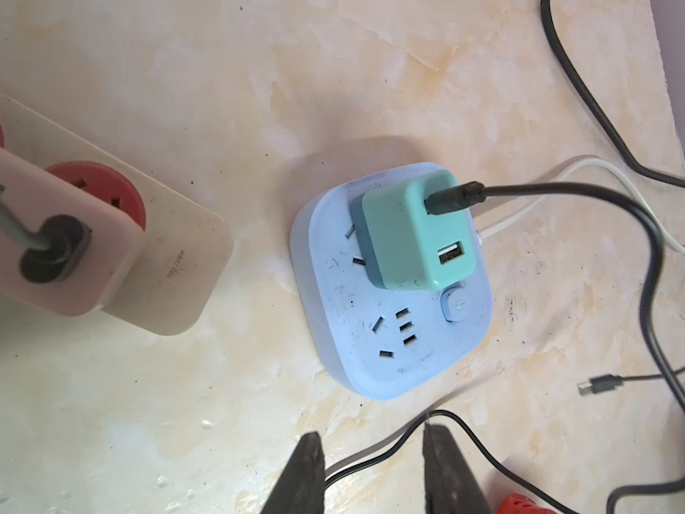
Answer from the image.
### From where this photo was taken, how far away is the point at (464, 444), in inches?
Seen from the camera, the point at (464, 444) lies at a depth of 9.6 in.

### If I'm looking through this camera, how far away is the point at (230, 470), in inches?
Measured from the camera, the point at (230, 470) is 7.2 in away.

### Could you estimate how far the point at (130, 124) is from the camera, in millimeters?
The point at (130, 124) appears at a camera distance of 172 mm.

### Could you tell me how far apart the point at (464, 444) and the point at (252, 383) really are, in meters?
Measured point to point, the point at (464, 444) and the point at (252, 383) are 0.137 m apart.

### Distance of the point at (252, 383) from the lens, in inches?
Seen from the camera, the point at (252, 383) lies at a depth of 7.5 in.

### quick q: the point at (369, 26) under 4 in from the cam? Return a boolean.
false

